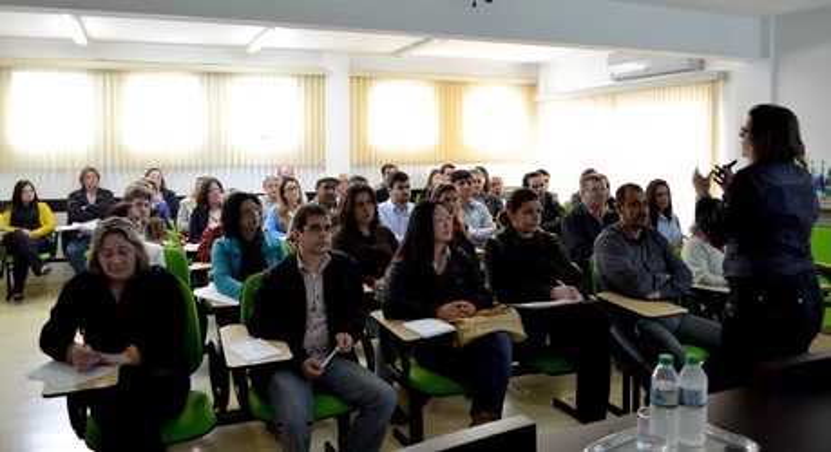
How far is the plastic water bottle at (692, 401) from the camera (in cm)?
142.4
